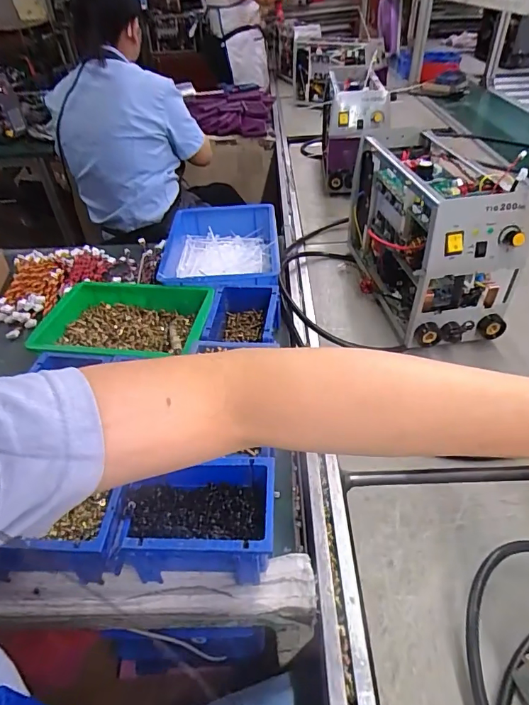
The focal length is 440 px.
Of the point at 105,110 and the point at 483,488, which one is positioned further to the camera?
the point at 105,110

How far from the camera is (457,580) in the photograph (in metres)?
0.450

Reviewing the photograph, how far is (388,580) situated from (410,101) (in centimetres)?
206.7

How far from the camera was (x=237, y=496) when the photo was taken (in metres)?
0.460

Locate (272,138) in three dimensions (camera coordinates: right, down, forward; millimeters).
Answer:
(29, -770, 1582)

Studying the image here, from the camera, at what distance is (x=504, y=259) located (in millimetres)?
607

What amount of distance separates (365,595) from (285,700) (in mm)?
139

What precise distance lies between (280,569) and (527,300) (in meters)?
0.707

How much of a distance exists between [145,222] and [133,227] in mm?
45

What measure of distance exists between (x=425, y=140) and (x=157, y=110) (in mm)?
762

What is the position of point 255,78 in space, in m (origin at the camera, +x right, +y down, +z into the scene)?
(-0.049, -1.528, 2.448)

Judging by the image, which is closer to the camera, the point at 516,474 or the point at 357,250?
the point at 516,474

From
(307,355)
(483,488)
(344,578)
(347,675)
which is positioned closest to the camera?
(307,355)

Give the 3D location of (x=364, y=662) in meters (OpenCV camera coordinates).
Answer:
(0.092, 0.285, 0.404)

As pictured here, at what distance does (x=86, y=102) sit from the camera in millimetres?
1233

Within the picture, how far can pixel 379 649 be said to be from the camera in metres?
0.410

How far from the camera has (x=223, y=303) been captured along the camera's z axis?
2.372 ft

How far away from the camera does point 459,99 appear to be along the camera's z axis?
1849mm

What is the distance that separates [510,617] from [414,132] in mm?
801

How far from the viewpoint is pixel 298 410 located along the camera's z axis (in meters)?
0.250

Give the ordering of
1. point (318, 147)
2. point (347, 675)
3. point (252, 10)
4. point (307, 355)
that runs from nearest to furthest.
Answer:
point (307, 355)
point (347, 675)
point (318, 147)
point (252, 10)

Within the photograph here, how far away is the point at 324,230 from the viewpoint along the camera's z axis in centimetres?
102.7

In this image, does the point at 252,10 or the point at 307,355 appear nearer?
the point at 307,355
